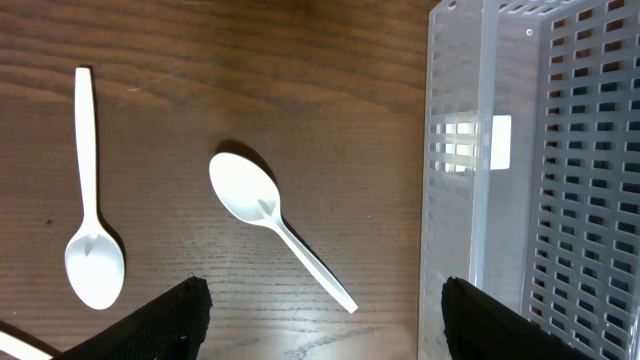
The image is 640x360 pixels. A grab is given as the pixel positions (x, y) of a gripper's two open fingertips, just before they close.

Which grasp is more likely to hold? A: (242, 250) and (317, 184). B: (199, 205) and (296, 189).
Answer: B

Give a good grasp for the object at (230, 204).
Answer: [[223, 223], [284, 172]]

